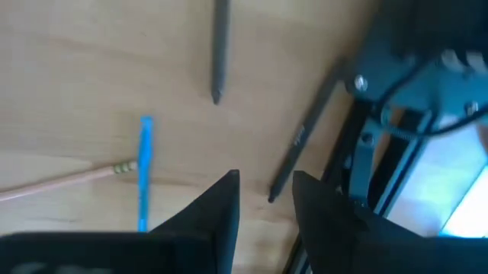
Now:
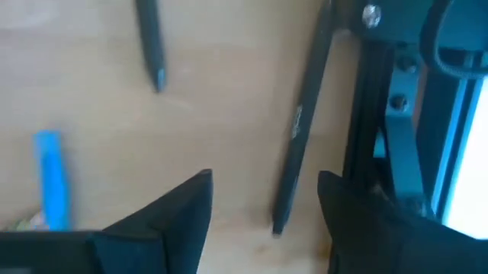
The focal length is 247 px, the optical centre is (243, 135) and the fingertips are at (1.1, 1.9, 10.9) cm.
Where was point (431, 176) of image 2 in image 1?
[380, 189]
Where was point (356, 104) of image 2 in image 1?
[342, 133]
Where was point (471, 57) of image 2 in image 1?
[427, 118]
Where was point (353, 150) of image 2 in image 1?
[331, 161]
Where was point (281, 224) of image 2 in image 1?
[274, 196]
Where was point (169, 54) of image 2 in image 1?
[227, 80]
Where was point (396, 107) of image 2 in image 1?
[365, 141]
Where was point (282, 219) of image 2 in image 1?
[275, 193]
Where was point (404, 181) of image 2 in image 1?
[356, 188]
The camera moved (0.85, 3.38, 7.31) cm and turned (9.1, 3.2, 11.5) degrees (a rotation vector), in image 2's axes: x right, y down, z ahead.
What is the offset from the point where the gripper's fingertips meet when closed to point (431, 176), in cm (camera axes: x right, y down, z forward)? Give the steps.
Same point in image 1: (380, 189)
Lens distortion: small
With the camera's turn undone = (380, 189) rotated by (-9.1, -3.2, -11.5) degrees = (379, 201)
Shift in x = 379 - 431 = -52 px
Pixels from centre = 379 - 243 = 136 px
Depth = (focal length * move right - pixels from centre * move ahead) / shift = (247 * 0.85 - 136 * 7.31) / (-52) = (209.95 - 994.16) / (-52) = -784.21 / (-52) = 15.1 cm
Right of the camera: about 11.7 cm
Down from the camera: about 2.6 cm
From the fingertips = (right, down, depth) - fingertips = (11.7, 2.6, 15.1) - (1.1, 1.9, 10.9) = (10.6, 0.7, 4.2) cm
If I closed now, would that point be between the fingertips? no
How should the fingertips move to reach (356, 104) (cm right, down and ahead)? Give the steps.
Same point in image 1: (342, 133)
Lens distortion: small
With the camera's turn undone = (342, 133) rotated by (-9.1, -3.2, -11.5) degrees = (328, 154)
Shift in y = 154 - 104 = 50 px
Pixels from centre = 154 - 135 = 19 px
Depth = (focal length * move down - pixels from centre * move ahead) / shift = (247 * 3.38 - 19 * 7.31) / 50 = (834.86 - 138.89) / 50 = 695.97 / 50 = 13.9 cm
Right of the camera = (x - centre x) * depth / focal length = (356 - 243) * 13.9 / 247 = 6.4 cm
Down from the camera = (y - centre y) * depth / focal length = (104 - 135) * 13.9 / 247 = -1.7 cm
From the fingertips = (right, down, depth) - fingertips = (6.4, -1.7, 13.9) - (1.1, 1.9, 10.9) = (5.3, -3.6, 3.0) cm
If I closed now, would that point be between the fingertips? no
